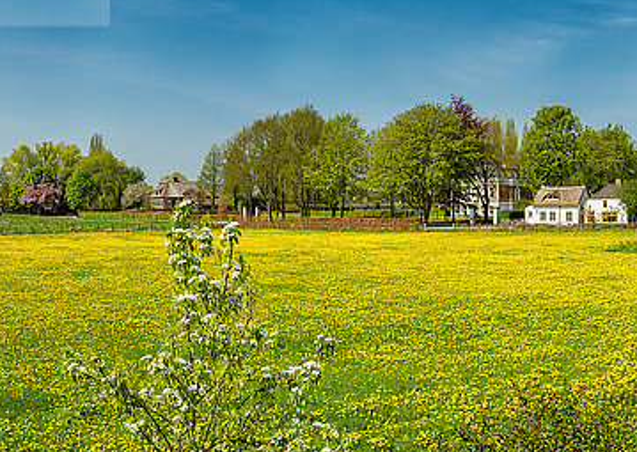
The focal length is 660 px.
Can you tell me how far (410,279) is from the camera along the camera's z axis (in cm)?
3354

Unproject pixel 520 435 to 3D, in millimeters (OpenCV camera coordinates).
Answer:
(1808, 1873, 5670)

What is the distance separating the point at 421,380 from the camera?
47.7ft

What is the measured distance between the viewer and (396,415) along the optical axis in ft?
40.3

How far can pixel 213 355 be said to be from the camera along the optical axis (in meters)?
5.27

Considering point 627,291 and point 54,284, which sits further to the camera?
point 54,284

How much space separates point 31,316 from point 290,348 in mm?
11409

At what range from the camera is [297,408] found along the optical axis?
17.8ft

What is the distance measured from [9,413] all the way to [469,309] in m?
15.6

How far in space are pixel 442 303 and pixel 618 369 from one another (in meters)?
11.6

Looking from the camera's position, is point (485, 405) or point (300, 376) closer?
point (300, 376)

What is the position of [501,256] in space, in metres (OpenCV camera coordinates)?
(12.85, 2.13, 45.50)

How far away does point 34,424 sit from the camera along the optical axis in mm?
12768

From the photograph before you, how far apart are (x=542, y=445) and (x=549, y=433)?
0.16 m

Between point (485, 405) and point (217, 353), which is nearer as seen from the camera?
point (217, 353)

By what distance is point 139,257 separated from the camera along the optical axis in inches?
1868

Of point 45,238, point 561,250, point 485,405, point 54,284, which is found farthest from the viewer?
point 45,238

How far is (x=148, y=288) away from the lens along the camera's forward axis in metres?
31.2

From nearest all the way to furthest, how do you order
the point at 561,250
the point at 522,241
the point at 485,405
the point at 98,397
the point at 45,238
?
the point at 98,397 < the point at 485,405 < the point at 561,250 < the point at 522,241 < the point at 45,238

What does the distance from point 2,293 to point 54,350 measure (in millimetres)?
13692

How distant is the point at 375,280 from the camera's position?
109ft

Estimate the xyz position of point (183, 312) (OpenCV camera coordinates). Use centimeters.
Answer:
(-105, 69, 526)

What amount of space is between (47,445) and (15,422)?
5.46 feet
